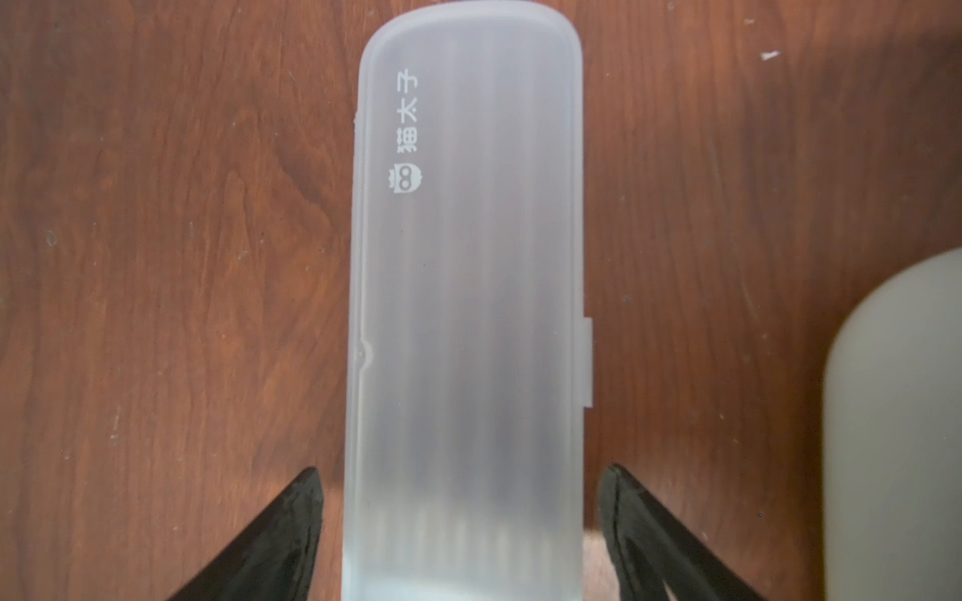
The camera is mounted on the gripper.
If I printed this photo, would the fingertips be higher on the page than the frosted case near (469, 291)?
no

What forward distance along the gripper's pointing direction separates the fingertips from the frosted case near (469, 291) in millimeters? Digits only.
40

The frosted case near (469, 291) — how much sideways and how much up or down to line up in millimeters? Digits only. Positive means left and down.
(-1, -38)

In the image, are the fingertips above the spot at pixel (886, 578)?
yes

